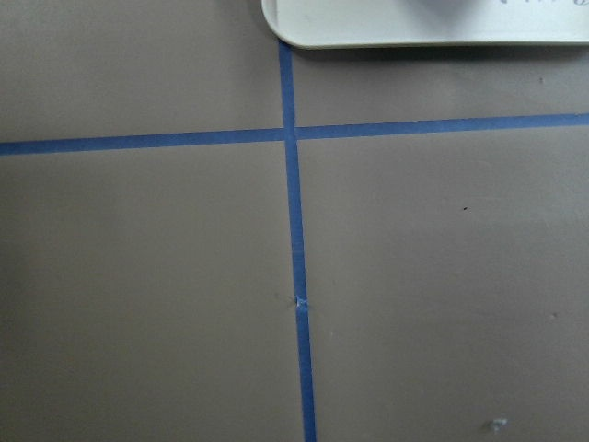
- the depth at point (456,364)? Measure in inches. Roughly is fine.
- Around 14 in.
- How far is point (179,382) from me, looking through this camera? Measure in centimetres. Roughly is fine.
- It's roughly 34 cm from the lens.
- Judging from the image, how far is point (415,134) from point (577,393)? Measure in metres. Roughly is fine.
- Somewhere around 0.25 m.
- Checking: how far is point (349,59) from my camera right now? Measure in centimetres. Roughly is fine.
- About 34 cm.
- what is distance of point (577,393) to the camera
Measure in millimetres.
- Its depth is about 353 mm.
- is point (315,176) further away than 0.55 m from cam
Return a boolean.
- false
